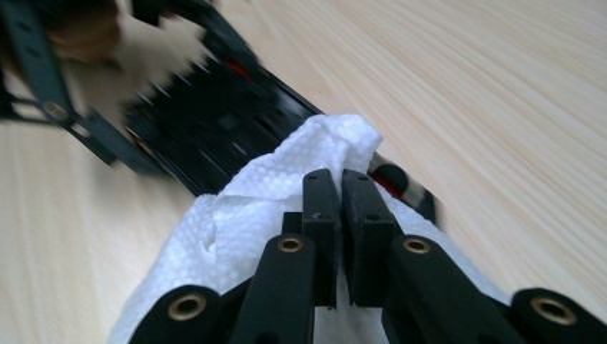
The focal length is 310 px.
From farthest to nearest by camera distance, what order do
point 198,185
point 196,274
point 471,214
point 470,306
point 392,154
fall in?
point 392,154, point 471,214, point 198,185, point 196,274, point 470,306

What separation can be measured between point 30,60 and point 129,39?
5.14 inches

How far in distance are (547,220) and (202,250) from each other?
151 millimetres

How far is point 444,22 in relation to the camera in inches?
9.38

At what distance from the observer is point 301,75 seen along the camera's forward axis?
208mm

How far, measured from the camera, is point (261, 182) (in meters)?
0.099

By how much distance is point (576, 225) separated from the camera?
14.1 cm

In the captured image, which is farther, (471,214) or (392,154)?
(392,154)

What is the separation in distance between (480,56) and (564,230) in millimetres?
128

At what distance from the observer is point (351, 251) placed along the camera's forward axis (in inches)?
2.96

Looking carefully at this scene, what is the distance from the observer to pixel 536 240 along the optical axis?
137 mm

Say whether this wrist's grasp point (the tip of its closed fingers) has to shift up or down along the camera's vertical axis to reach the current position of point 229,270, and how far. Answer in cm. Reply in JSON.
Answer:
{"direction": "down", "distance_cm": 2.1}

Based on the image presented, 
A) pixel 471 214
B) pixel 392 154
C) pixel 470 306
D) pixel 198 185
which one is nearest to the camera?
pixel 470 306

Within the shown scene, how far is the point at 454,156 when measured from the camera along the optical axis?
0.541ft

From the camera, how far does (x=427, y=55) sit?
0.707 ft

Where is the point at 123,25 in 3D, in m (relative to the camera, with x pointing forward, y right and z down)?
(0.251, -0.146, -0.119)

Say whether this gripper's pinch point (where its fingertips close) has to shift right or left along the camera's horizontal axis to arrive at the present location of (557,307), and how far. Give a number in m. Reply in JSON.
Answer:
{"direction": "right", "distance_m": 0.035}

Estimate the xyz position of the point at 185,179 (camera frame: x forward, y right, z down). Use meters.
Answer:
(0.135, -0.051, 0.003)

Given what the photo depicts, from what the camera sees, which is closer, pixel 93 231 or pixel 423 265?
pixel 423 265

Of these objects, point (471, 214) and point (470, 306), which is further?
point (471, 214)

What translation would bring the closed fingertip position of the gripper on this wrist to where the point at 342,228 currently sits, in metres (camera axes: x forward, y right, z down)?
(-0.028, 0.002, 0.009)

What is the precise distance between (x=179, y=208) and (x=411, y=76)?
162mm

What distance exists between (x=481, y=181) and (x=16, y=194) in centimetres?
24.0

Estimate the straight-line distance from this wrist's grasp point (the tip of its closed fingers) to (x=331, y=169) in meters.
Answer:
0.016

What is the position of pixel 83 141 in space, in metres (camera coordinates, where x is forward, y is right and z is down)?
(0.134, -0.095, -0.013)

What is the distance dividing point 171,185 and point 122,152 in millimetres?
31

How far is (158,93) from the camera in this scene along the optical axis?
5.93 inches
